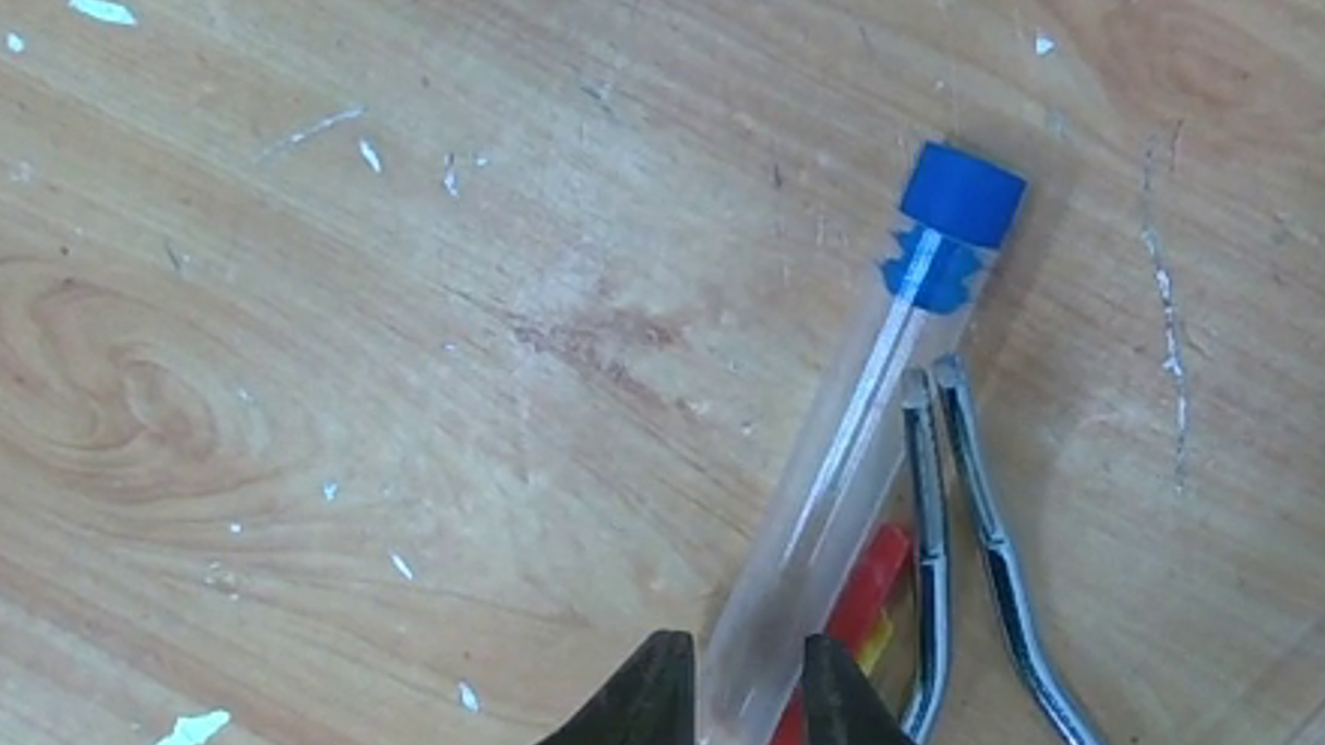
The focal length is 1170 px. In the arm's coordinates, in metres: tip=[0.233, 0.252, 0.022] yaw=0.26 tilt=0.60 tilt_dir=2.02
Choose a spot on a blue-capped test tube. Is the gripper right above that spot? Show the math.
Blue-capped test tube: at (962, 202)
Going straight down, the gripper lands at: (755, 644)
Offset right in the picture ≈ 0.025 m
Offset up in the picture ≈ 0.056 m
Picture right, in the arm's axes = (cos(yaw), sin(yaw)) = (cos(0.26), sin(0.26)) = (0.966, 0.257)
Picture up, in the arm's axes = (-sin(yaw), cos(yaw)) = (-0.257, 0.966)
Move = offset right × picture right + offset up × picture up = 0.025 × (0.966, 0.257) + 0.056 × (-0.257, 0.966) = (0.010, 0.061) m
Target = tip + move = (0.233, 0.252) + (0.010, 0.061) = (0.243, 0.313) m
Distance to move = √(0.010² + 0.061²) = 0.062 m
Lined up (within 0.02 m)? 0.062 ≥ 0.02, so no
